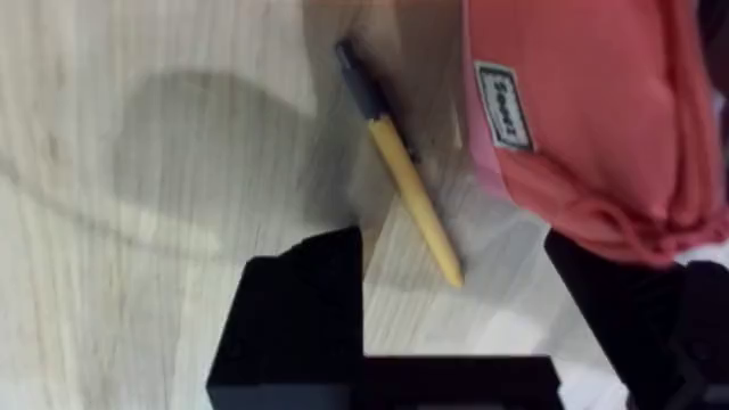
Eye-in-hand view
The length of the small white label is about 3.4 centimeters.
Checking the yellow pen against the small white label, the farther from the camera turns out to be the yellow pen.
